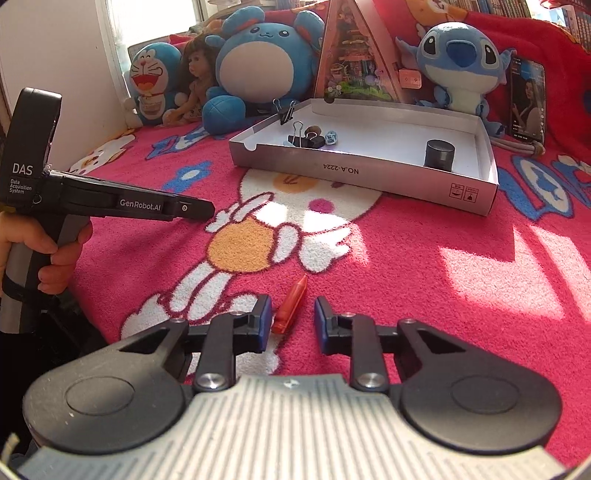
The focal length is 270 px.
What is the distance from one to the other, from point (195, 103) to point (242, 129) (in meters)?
0.245

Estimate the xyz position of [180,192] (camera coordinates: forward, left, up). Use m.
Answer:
(0.319, 0.138, 0.054)

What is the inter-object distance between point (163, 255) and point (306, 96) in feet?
1.389

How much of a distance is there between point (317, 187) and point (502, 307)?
20.4cm

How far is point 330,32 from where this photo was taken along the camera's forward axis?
14.76 inches

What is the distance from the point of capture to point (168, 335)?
0.077 metres

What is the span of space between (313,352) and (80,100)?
31.95 inches

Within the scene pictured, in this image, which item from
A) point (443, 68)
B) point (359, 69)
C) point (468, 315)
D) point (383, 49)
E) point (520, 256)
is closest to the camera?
point (468, 315)

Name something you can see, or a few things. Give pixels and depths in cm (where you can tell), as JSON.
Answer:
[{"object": "white cardboard box lid", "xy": [369, 173], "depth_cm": 25.1}, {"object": "phone", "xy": [526, 99]}, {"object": "black cylinder", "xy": [439, 155], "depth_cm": 25.6}]

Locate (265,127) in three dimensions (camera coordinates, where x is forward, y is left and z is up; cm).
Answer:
(38.0, 3.9, 15.8)

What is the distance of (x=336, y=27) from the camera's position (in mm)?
366

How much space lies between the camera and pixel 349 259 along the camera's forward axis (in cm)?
19.9

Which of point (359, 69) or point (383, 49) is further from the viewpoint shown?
point (359, 69)

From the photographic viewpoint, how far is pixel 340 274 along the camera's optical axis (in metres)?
0.190

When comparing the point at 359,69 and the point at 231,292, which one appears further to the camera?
the point at 359,69

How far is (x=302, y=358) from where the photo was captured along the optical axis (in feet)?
0.480

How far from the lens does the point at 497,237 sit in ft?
0.615

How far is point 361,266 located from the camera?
19.3 cm
